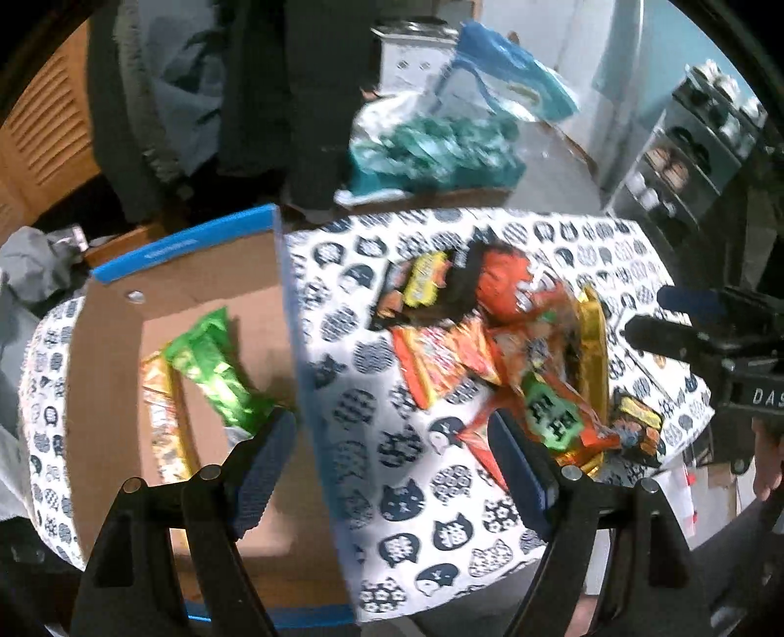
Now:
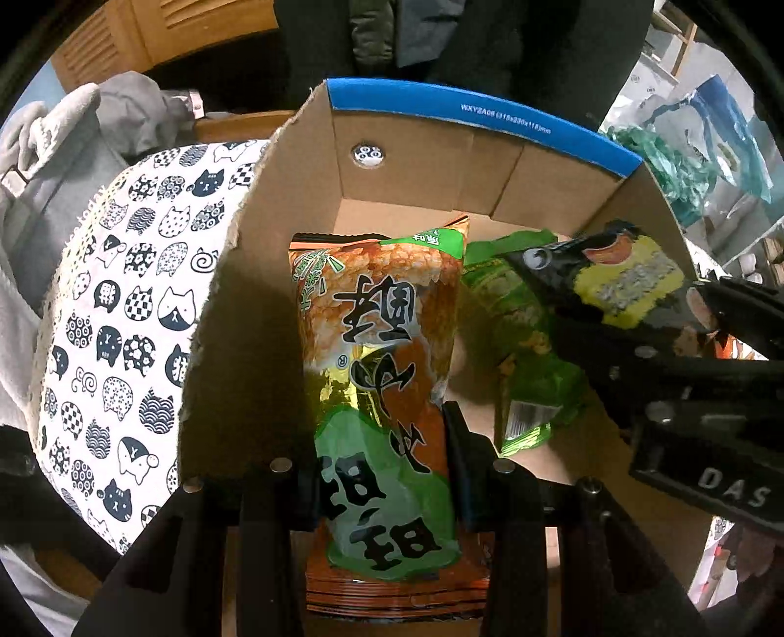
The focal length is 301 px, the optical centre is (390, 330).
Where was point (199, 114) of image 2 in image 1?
[83, 246]
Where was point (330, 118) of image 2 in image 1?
[105, 289]
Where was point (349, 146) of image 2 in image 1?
[124, 297]
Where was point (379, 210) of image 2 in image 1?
[161, 322]
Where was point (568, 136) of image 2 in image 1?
[208, 235]
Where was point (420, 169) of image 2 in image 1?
[162, 293]
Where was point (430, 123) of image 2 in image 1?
[145, 271]
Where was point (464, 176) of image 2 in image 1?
[184, 286]
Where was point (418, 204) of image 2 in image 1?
[179, 309]
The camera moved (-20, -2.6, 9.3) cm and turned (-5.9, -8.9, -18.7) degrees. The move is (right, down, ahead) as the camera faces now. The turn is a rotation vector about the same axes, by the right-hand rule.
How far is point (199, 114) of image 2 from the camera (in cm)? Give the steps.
Same point in image 1: (83, 246)
Lens distortion: too large to triangulate
Depth ~ 47.0 cm
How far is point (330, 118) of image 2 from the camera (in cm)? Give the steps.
Same point in image 1: (105, 289)
Lens distortion: too large to triangulate
Depth ~ 15.2 cm
